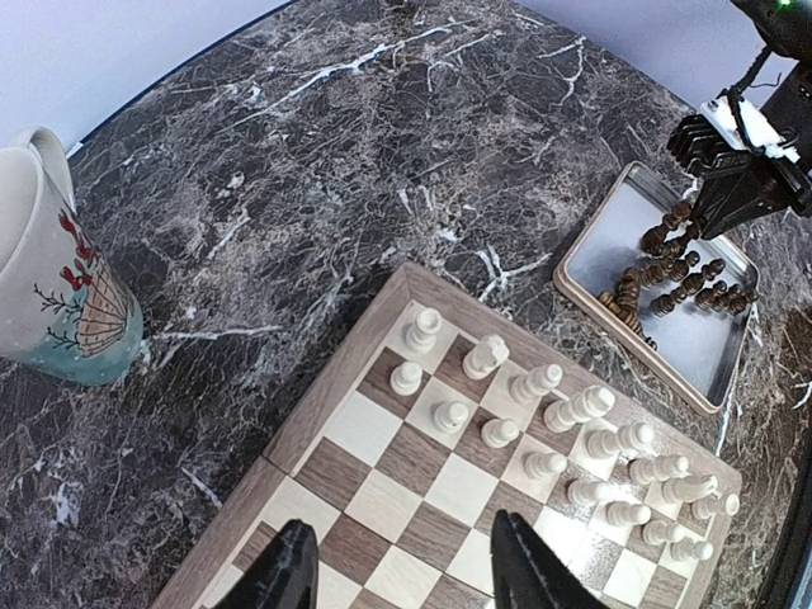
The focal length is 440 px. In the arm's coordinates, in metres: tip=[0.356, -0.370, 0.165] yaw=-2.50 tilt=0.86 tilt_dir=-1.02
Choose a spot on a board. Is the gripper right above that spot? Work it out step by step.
Board: at (399, 497)
Going straight down, the gripper lands at: (378, 516)
Error right in the image ≈ 0.009 m
Error up in the image ≈ 0.009 m
Image right, in the arm's axes = (cos(yaw), sin(yaw)) = (cos(-2.50), sin(-2.50)) = (-0.801, -0.598)
Image up, in the arm's axes = (-sin(yaw), cos(yaw)) = (0.598, -0.801)
Move = error right * image right + error up * image up = 0.009 * (-0.801, -0.598) + 0.009 * (0.598, -0.801) = (-0.002, -0.013) m
Target = tip + move = (0.356, -0.370) + (-0.002, -0.013) = (0.354, -0.383) m
Distance to move = sqrt((-0.002)^2 + (-0.013)^2) = 0.013 m
Lined up (within 0.02 m)? 0.013 < 0.02, so yes
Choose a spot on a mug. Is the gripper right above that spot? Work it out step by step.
Mug: at (71, 322)
Going straight down, the gripper lands at: (378, 516)
Error right in the image ≈ -0.155 m
Error up in the image ≈ 0.077 m
Image right, in the arm's axes = (cos(yaw), sin(yaw)) = (cos(-2.50), sin(-2.50)) = (-0.801, -0.598)
Image up, in the arm's axes = (-sin(yaw), cos(yaw)) = (0.598, -0.801)
Move = error right * image right + error up * image up = -0.155 * (-0.801, -0.598) + 0.077 * (0.598, -0.801) = (0.170, 0.031) m
Target = tip + move = (0.356, -0.370) + (0.170, 0.031) = (0.526, -0.339) m
Distance to move = sqrt(0.170^2 + 0.031^2) = 0.173 m
Lined up (within 0.02 m)? 0.173 >= 0.02, so no
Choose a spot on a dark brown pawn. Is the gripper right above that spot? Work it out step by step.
Dark brown pawn: at (683, 265)
Going straight down, the gripper lands at: (378, 516)
Error right in the image ≈ 0.245 m
Error up in the image ≈ 0.164 m
Image right, in the arm's axes = (cos(yaw), sin(yaw)) = (cos(-2.50), sin(-2.50)) = (-0.801, -0.598)
Image up, in the arm's axes = (-sin(yaw), cos(yaw)) = (0.598, -0.801)
Move = error right * image right + error up * image up = 0.245 * (-0.801, -0.598) + 0.164 * (0.598, -0.801) = (-0.098, -0.278) m
Target = tip + move = (0.356, -0.370) + (-0.098, -0.278) = (0.258, -0.648) m
Distance to move = sqrt((-0.098)^2 + (-0.278)^2) = 0.295 m
Lined up (within 0.02 m)? 0.295 >= 0.02, so no
